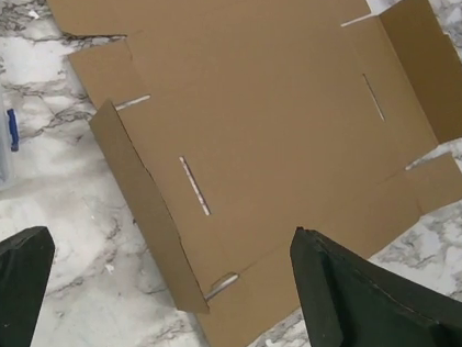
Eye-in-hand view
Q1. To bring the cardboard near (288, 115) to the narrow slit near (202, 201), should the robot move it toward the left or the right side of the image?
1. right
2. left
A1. 2.

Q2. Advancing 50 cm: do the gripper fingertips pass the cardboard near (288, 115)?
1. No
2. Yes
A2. 2.

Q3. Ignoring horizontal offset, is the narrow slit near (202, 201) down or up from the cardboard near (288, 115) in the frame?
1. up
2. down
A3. 2.

